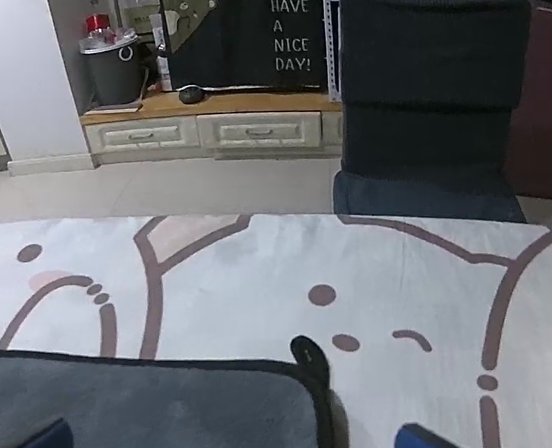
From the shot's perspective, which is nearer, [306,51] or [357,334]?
[357,334]

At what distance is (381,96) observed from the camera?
3.141 ft

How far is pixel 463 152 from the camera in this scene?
40.49 inches

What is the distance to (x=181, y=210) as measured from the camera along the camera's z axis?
5.891 feet

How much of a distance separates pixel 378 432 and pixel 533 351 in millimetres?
128

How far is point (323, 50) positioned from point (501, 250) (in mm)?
1591

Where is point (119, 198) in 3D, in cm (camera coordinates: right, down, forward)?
(-61.3, -11.1, 190.5)

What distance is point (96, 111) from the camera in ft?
6.553

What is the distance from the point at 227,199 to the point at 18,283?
1.454 m

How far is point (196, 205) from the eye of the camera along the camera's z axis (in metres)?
1.821

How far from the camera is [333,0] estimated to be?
5.433ft

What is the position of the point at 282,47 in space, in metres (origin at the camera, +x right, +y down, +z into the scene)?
(0.034, -0.680, 1.839)

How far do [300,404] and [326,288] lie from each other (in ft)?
0.357

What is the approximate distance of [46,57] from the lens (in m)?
1.815

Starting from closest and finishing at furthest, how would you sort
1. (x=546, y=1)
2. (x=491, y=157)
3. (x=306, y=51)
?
1. (x=491, y=157)
2. (x=546, y=1)
3. (x=306, y=51)

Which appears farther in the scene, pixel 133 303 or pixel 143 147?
pixel 143 147

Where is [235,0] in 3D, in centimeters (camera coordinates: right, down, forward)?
(-13.6, -85.1, 175.0)

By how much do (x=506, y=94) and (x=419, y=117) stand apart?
196mm

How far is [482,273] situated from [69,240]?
1.149 feet

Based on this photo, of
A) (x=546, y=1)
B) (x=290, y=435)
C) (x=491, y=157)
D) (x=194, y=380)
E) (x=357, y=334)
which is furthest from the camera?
(x=546, y=1)

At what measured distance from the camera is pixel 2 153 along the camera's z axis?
2135mm

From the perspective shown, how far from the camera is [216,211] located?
1.779 meters

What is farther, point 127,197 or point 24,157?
point 24,157
